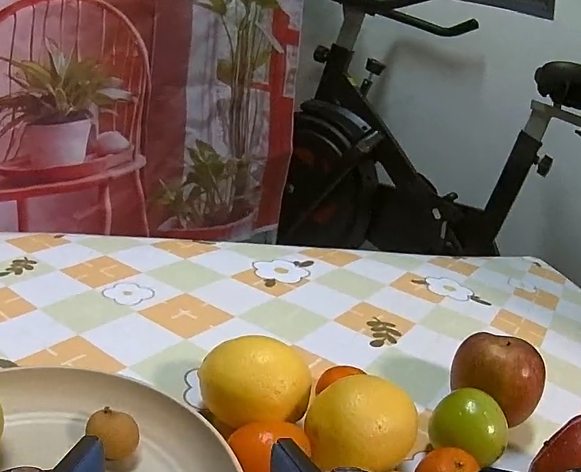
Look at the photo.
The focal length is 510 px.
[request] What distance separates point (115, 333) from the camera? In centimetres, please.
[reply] 35.8 centimetres
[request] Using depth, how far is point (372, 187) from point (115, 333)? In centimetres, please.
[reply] 118.0 centimetres
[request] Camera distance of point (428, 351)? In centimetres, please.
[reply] 40.1 centimetres
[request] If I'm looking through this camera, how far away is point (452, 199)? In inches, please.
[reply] 45.1 inches
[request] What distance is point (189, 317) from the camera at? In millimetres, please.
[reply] 396 millimetres
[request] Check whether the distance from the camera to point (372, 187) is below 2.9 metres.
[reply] yes
